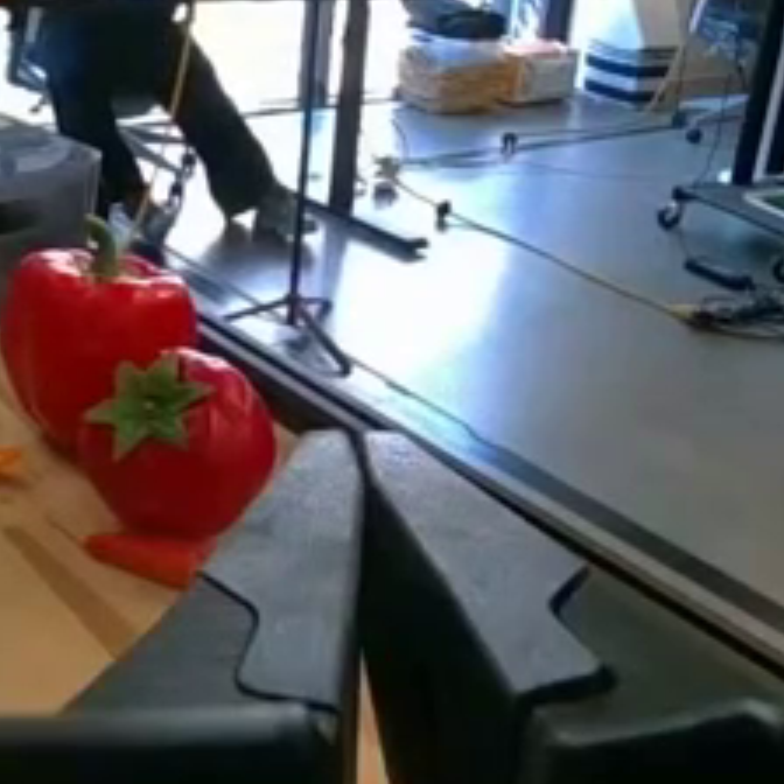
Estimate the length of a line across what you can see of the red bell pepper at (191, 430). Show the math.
True size ≈ 6.5 cm
Endpoints: (114, 508), (243, 379)
Size in the image = sqrt((243 - 114)^2 + (508 - 379)^2) = 182 px
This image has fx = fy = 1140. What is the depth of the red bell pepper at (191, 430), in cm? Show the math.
Depth = focal length * true size / size in the image = 1140 * 6.5 / 182 = 40.7 cm
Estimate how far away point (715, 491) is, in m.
2.185
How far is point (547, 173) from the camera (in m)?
4.344
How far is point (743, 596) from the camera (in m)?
1.863
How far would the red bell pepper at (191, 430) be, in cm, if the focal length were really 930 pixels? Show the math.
Depth = focal length * true size / size in the image = 930 * 6.5 / 182 = 33.2 cm
